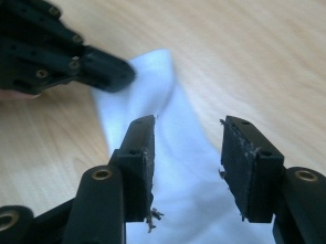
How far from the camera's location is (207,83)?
0.670 ft

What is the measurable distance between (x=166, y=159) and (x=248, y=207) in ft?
0.33

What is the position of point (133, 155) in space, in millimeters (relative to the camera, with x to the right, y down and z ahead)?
(-9, 10, 75)

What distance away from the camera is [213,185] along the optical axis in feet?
0.54

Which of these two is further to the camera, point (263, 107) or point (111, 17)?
point (111, 17)

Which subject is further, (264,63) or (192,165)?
(264,63)

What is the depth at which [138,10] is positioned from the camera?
248 millimetres

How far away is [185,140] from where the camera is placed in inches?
7.11

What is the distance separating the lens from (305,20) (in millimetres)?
224

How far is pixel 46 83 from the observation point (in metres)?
0.15

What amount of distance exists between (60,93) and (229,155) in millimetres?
171

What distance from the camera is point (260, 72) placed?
0.669ft

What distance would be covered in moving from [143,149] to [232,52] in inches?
6.68

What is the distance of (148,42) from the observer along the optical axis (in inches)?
9.00

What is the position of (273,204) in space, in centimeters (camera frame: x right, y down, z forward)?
(3.5, 2.6, 7.6)

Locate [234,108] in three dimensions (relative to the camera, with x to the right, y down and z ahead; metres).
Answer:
(0.058, -0.011, 0.192)

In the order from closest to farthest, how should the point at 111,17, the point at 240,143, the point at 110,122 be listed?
the point at 240,143 < the point at 110,122 < the point at 111,17

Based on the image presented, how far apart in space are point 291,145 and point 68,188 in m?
0.17

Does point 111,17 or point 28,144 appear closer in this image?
point 28,144

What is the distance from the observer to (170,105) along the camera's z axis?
0.19 m

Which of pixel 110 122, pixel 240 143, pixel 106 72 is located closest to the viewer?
pixel 240 143

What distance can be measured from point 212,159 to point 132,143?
0.10m

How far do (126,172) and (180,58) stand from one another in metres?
0.16
